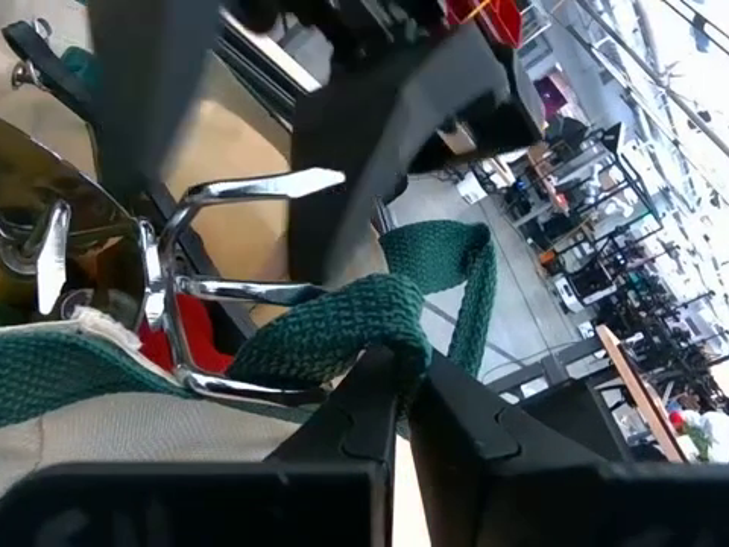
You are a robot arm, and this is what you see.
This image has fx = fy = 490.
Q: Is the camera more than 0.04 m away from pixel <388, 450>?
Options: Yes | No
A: Yes
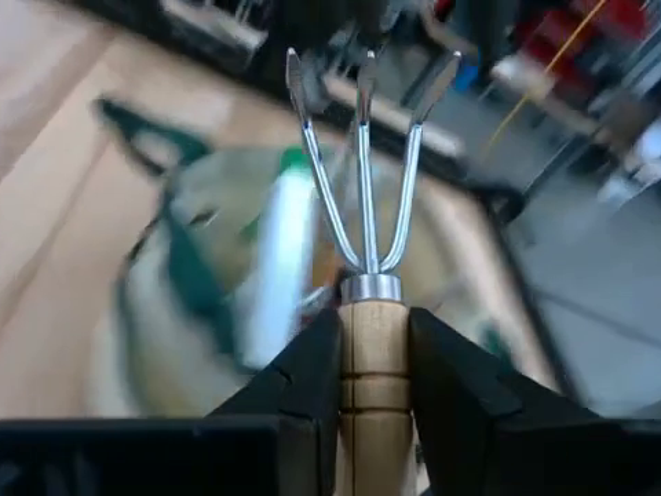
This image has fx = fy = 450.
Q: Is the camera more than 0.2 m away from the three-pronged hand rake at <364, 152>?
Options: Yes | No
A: No
